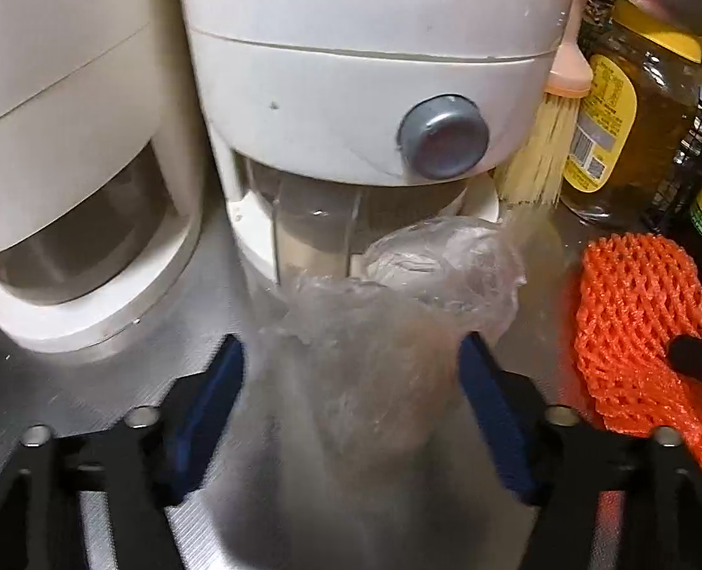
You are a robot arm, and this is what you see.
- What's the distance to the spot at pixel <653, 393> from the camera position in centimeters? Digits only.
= 12.5
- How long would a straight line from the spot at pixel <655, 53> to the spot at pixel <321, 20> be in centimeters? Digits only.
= 17.9
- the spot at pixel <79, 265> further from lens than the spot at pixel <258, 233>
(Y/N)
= N.
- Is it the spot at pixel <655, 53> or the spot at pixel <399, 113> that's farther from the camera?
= spot at pixel <655, 53>
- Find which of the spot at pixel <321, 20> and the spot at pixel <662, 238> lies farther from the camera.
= spot at pixel <662, 238>
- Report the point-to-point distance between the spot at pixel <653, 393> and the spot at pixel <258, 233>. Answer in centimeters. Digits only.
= 19.7
